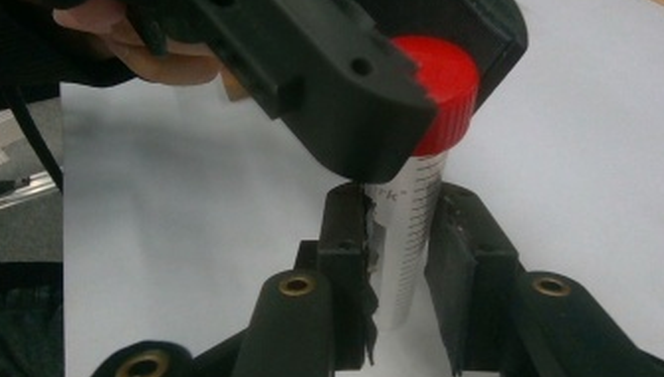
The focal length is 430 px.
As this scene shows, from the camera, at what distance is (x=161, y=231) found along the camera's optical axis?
257 millimetres

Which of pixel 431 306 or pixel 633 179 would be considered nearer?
pixel 431 306

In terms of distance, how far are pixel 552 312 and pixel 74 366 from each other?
0.724ft

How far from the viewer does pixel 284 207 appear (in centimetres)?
26.1

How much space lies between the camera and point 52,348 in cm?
29.2

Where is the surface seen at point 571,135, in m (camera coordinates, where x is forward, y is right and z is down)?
(0.273, 0.157, -0.034)

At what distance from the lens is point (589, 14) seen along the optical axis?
0.366m

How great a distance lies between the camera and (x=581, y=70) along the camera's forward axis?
31.7 centimetres

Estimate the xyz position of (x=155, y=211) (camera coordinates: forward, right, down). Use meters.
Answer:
(0.268, -0.107, 0.014)

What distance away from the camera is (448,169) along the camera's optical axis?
0.268 meters

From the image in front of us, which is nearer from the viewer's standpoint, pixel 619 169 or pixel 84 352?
pixel 84 352

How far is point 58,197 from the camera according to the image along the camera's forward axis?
122.0 centimetres

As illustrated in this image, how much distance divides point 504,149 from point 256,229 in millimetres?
163

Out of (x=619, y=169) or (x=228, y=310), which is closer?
(x=228, y=310)

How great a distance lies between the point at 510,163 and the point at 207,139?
8.10 inches

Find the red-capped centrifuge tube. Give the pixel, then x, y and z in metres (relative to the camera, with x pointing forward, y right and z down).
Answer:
(409,227), at (0.089, 0.016, 0.008)

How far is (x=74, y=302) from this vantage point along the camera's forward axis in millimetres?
230

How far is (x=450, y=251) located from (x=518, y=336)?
0.019m
